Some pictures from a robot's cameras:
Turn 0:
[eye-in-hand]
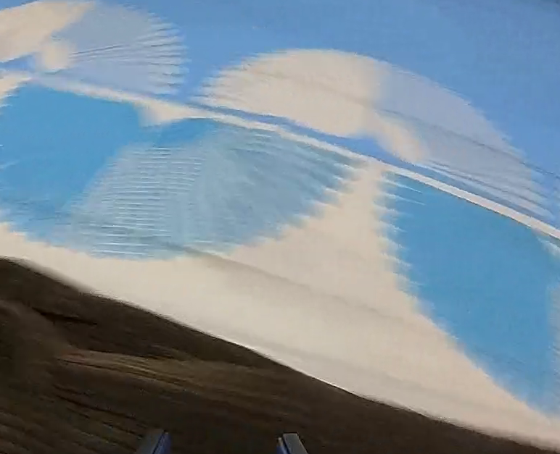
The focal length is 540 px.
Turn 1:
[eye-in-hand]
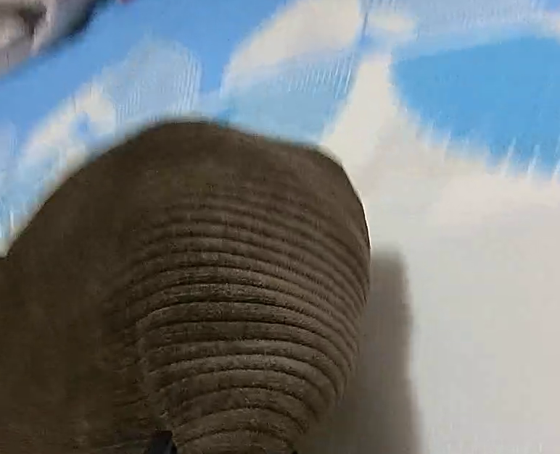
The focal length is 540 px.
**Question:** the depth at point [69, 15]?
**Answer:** 829 millimeters

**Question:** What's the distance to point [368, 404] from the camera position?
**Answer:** 232 millimeters

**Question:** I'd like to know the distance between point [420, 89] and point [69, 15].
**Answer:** 704 millimeters

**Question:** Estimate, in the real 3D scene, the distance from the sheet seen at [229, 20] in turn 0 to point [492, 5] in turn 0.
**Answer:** 435 millimeters

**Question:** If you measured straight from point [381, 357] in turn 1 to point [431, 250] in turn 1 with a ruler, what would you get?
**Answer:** 63 millimeters

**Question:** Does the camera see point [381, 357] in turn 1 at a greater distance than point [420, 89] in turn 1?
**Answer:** No

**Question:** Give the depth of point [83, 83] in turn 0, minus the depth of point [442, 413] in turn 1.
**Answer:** 210 millimeters

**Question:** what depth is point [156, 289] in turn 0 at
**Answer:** 286 millimeters

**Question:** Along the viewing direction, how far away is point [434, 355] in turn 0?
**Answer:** 285 millimeters

